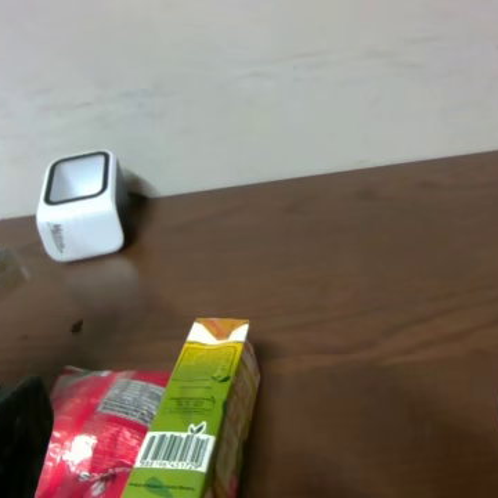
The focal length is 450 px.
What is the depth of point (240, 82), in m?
0.55
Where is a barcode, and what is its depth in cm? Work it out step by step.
Location: (174, 450)
Opposite edges: (174, 467), (176, 433)
Span in pixels = √((176 - 174)² + (467 - 433)²) = 34 px
Real span ≈ 1.6 cm
Distance from the camera = focal length × real span / span in pixels = 450 × 1.6 / 34 = 21.2 cm
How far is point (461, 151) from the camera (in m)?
0.60
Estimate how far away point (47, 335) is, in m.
0.40
